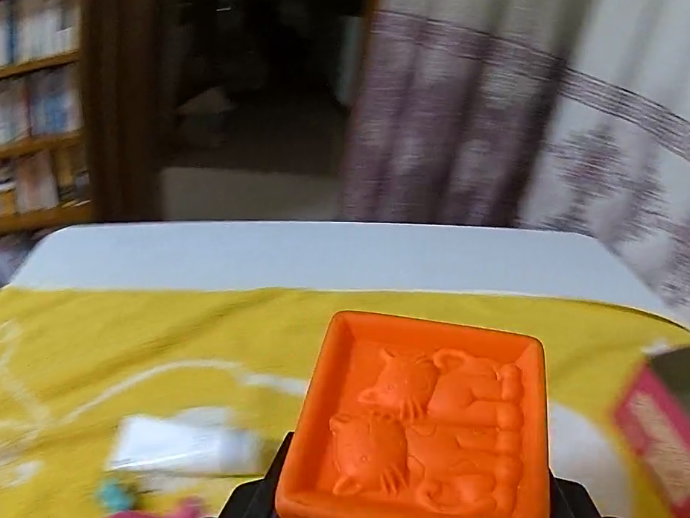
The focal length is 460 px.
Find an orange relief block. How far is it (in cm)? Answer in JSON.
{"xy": [425, 455], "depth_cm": 8.5}
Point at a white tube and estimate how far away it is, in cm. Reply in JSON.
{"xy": [187, 447], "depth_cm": 24.3}
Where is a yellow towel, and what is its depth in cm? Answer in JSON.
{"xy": [30, 395], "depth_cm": 25.5}
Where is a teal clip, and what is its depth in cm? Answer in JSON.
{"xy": [116, 496], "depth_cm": 21.2}
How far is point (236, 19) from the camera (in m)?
2.909
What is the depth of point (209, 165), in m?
2.314
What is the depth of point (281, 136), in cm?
278.5
